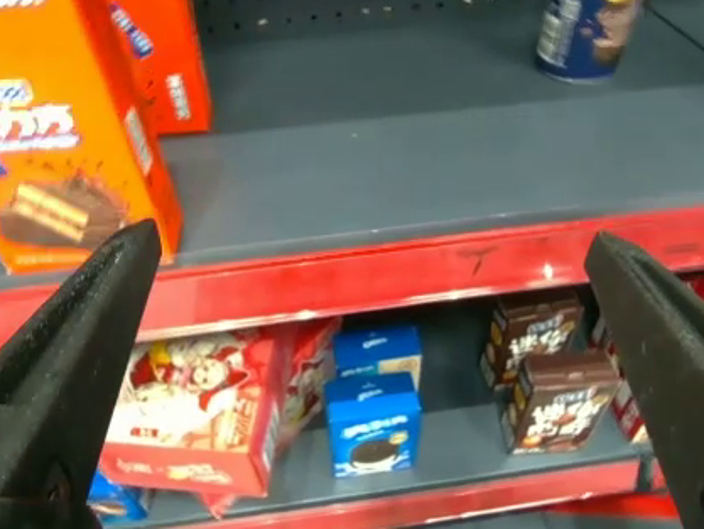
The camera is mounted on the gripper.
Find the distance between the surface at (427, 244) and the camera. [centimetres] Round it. 32 cm
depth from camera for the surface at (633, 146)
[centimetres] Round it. 38 cm
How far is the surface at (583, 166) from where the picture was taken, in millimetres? 364 mm
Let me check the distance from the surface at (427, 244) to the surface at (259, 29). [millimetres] 274 mm
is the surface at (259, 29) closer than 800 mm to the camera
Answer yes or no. yes
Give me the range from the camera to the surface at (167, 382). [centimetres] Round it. 41 cm
